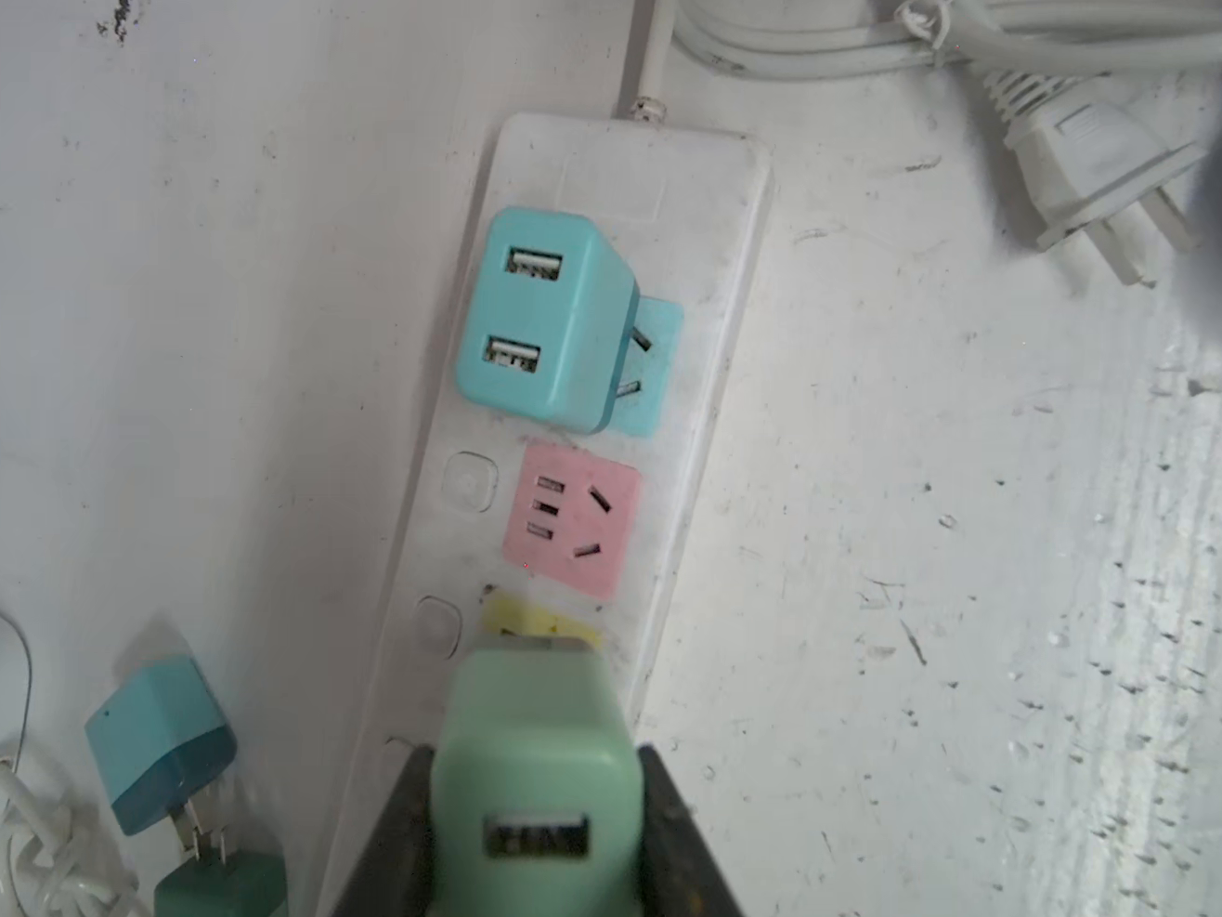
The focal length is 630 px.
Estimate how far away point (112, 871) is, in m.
0.27
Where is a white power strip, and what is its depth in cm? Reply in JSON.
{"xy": [695, 278], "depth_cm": 16.4}
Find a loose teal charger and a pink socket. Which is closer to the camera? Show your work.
Loose teal charger: at (155, 742), depth ≈ 23.1 cm
Pink socket: at (571, 515), depth ≈ 17.3 cm
Compare the depths: 17.3 < 23.1
Closer to the camera: pink socket
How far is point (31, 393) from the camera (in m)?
0.30
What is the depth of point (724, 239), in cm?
16.2
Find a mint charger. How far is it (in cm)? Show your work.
Pixel: (536, 831)
Opposite edges: (429, 812), (642, 814)
Span in pixels = √((642 − 429)² + (814 − 812)²) = 213 px
Real span ≈ 2.5 cm
Depth = focal length × real span / span in pixels = 630 × 2.5 / 213 = 7.4 cm
